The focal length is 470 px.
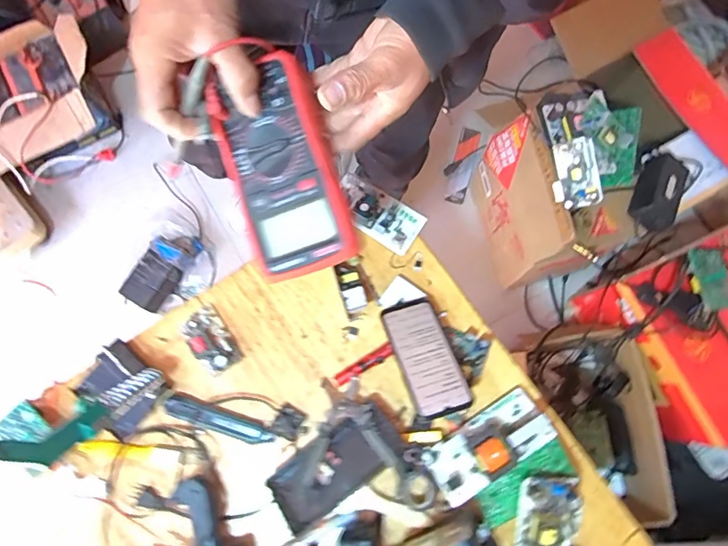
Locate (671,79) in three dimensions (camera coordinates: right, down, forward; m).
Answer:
(0.700, -0.441, 1.075)

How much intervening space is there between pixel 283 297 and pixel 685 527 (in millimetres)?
1017

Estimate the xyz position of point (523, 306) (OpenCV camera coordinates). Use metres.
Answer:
(0.416, 0.088, 1.228)

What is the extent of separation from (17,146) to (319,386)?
39.12 inches

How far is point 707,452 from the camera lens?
1.145 metres

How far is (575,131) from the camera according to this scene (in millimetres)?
916

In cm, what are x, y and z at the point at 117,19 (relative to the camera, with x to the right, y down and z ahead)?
(-71.1, -73.0, 136.1)

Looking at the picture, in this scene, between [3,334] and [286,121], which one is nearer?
[286,121]

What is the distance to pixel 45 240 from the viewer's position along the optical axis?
1.263 meters

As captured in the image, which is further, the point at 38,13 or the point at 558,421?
the point at 38,13

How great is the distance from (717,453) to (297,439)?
1078mm

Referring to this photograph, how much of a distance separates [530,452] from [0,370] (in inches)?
53.57

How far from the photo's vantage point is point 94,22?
50.67 inches

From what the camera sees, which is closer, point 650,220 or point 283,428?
point 283,428

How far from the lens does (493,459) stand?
23.68 inches

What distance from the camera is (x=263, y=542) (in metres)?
0.631

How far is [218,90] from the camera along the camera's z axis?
0.381 m

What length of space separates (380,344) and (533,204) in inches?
19.31

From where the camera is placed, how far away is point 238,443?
660 millimetres

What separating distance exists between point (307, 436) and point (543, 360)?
71.1cm

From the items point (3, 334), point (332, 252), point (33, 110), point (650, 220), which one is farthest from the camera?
point (3, 334)

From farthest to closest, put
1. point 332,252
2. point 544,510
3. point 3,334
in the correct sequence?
1. point 3,334
2. point 544,510
3. point 332,252

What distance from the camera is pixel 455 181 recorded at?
1322mm
